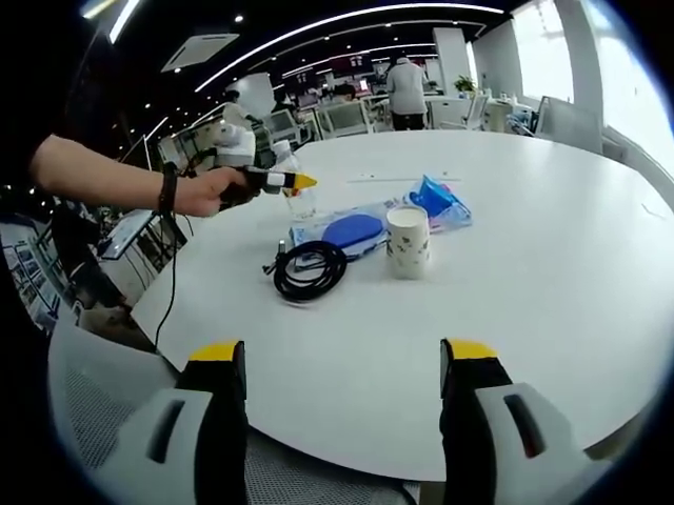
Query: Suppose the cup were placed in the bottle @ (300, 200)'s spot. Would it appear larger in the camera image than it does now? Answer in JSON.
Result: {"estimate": "no"}
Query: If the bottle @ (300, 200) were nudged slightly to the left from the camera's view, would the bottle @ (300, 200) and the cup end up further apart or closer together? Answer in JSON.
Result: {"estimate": "further apart"}
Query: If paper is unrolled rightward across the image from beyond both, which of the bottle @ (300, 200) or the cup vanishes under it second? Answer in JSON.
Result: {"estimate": "the cup"}
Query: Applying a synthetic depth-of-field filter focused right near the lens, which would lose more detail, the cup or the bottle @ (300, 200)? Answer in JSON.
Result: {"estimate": "the bottle"}
